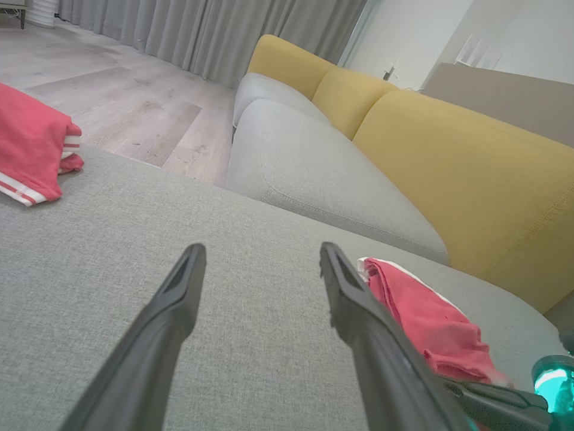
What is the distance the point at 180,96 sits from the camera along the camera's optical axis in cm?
223.1

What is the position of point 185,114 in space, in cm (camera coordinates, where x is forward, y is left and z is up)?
(189.9, 66.8, 66.5)

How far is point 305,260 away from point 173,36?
363.7 centimetres

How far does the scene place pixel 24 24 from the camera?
2.015 meters

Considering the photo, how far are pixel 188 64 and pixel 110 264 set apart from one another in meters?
3.645

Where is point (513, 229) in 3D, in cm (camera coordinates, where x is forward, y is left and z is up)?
(72.1, -53.6, -3.4)

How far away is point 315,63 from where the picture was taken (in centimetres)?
262.0

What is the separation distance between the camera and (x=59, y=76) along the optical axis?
60.33 inches

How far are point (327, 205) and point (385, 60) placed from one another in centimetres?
218.2

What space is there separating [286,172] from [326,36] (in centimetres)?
328.3

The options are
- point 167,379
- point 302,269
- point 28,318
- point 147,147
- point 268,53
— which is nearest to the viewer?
point 167,379

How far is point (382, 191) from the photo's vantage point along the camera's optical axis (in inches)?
33.47

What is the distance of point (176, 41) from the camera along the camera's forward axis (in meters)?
3.140

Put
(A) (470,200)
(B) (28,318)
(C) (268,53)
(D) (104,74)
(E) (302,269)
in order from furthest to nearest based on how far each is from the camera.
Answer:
(C) (268,53)
(D) (104,74)
(A) (470,200)
(E) (302,269)
(B) (28,318)

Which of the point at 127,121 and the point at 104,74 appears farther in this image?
the point at 104,74

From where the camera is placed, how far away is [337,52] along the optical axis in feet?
11.309

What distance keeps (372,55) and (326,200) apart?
97.48 inches

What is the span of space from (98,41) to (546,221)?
3586mm

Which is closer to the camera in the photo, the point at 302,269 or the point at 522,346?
the point at 302,269

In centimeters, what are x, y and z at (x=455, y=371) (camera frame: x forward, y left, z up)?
(24.3, -13.9, -12.9)

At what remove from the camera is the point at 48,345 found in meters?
0.156

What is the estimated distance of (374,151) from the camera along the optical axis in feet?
4.655

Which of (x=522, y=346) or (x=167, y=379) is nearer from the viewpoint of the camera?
(x=167, y=379)
